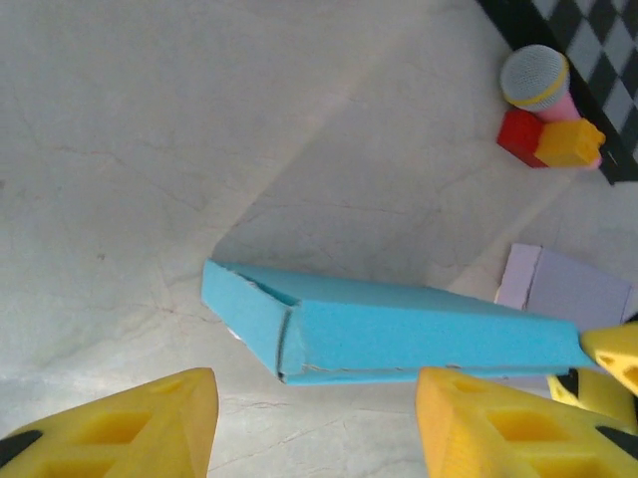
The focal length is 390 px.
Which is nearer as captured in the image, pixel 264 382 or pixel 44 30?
pixel 44 30

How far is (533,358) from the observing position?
201 mm

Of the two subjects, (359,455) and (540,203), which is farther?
(540,203)

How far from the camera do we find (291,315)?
143 mm

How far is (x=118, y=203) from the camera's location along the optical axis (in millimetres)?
229

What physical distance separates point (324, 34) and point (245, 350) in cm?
23.2

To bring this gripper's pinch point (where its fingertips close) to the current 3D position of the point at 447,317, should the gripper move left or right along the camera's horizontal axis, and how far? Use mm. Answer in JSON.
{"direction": "right", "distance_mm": 61}

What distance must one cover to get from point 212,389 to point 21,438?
3.7 cm

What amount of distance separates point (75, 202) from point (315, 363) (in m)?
0.171

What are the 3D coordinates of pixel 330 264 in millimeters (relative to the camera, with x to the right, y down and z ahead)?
(13, 19, 303)

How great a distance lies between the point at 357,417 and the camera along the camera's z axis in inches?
13.20

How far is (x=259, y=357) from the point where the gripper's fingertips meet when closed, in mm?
71

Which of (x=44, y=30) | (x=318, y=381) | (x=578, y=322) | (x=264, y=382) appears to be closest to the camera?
(x=318, y=381)

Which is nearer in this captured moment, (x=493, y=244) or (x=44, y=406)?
(x=44, y=406)

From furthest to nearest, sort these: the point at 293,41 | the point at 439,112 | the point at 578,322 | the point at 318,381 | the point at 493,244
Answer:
the point at 578,322 > the point at 493,244 > the point at 439,112 > the point at 293,41 > the point at 318,381

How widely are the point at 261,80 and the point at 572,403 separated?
0.925ft

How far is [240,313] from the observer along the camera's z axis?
0.610 ft

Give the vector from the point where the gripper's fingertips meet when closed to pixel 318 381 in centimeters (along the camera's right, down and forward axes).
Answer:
(0.1, 1.6, 4.9)

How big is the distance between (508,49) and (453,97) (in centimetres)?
8.6

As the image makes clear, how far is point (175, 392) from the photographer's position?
0.076 metres

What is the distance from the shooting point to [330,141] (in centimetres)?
28.9

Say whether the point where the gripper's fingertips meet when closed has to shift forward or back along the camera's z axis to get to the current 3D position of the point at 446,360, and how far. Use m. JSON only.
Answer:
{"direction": "forward", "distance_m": 0.077}

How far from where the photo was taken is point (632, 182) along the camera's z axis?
501 mm

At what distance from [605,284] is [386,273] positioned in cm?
28.3

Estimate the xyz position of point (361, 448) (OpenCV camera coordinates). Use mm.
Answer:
(42, 184, 342)

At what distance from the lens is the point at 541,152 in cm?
36.5

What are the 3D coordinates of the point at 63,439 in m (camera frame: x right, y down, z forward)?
(-0.039, 0.031, 0.061)
